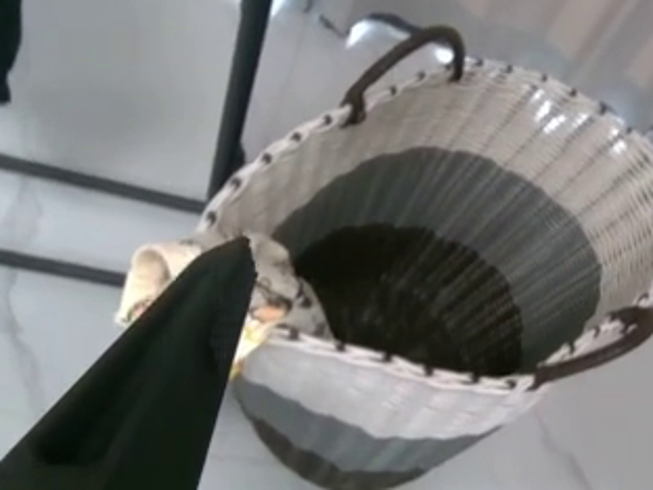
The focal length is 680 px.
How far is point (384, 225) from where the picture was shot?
2.949ft

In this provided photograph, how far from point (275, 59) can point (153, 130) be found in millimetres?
274

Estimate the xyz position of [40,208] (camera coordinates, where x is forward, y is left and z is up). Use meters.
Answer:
(0.978, 0.369, 0.046)

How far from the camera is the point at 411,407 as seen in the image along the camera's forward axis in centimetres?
53.5

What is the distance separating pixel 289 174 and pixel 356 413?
0.213m

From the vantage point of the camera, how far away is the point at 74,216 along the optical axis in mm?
983

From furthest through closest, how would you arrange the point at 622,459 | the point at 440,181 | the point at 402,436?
the point at 622,459, the point at 440,181, the point at 402,436

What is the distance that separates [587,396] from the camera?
3.347ft

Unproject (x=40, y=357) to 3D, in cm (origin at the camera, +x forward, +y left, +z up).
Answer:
(87.4, 33.3, -13.5)

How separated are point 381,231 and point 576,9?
2.213 feet

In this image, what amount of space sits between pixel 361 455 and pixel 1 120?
2.327 ft

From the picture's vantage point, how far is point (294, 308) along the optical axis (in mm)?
512

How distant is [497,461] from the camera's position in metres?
0.929

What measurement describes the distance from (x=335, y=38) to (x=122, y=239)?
1.902ft

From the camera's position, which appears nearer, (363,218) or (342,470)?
(342,470)

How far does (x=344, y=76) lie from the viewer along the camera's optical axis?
127.0 centimetres

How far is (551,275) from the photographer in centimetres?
85.3

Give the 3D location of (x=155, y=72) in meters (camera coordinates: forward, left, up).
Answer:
(1.158, 0.263, 0.273)

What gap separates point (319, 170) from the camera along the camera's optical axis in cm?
65.8

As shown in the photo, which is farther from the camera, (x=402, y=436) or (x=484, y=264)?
(x=484, y=264)

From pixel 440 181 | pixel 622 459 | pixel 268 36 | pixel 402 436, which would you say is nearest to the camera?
pixel 402 436

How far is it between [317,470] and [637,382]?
1.948 feet

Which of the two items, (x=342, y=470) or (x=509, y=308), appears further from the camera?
(x=509, y=308)
